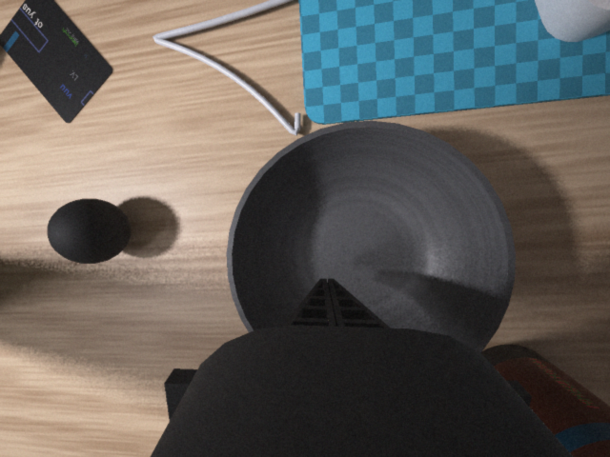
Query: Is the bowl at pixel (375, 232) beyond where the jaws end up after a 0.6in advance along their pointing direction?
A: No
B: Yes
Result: B
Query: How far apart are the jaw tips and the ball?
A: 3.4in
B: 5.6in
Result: B
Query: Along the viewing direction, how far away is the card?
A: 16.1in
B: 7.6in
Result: B
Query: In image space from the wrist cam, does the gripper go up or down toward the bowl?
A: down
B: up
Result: B
